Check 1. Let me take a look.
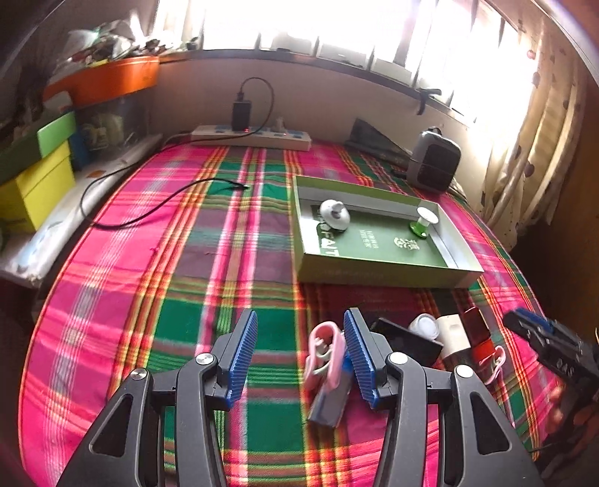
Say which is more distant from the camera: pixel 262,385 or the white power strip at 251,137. The white power strip at 251,137.
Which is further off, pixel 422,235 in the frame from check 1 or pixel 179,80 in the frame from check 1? Pixel 179,80 in the frame from check 1.
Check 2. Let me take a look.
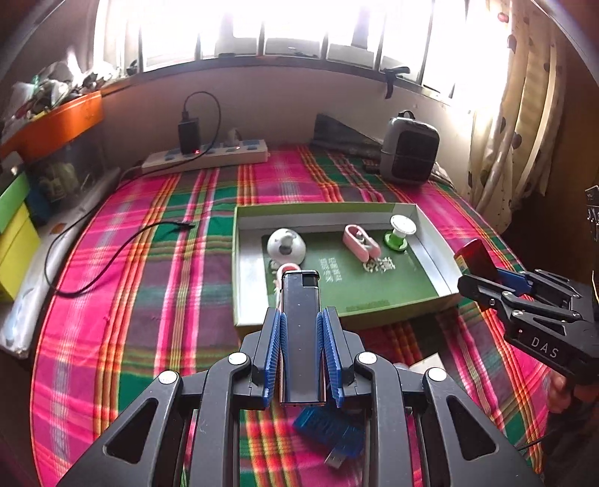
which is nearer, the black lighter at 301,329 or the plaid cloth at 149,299 The black lighter.
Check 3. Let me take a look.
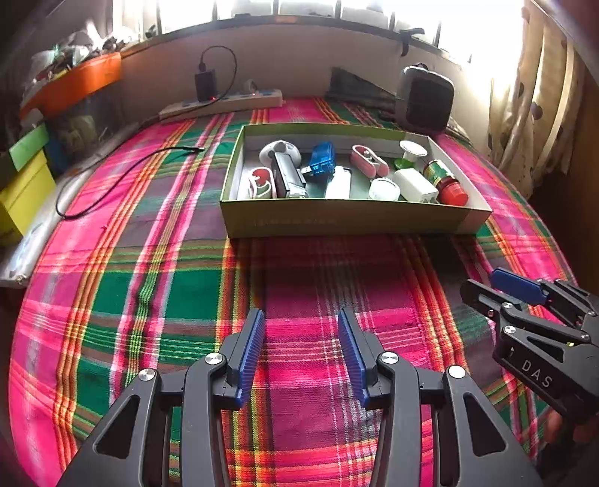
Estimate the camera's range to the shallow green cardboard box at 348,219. Around 6.4 inches.
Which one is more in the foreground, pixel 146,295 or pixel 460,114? Pixel 146,295.
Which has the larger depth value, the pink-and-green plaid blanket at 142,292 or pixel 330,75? Pixel 330,75.
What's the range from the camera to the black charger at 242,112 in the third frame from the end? Around 15.7 inches.
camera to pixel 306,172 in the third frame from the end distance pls Around 14.6 inches.
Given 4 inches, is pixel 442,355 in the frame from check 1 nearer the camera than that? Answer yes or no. No.
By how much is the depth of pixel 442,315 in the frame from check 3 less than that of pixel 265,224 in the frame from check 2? 5.2 inches.
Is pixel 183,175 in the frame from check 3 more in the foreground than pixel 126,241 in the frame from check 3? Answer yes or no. No.
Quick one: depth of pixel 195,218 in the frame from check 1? Around 9.7 inches.
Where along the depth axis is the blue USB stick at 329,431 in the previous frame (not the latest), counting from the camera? Around 4.8 inches.
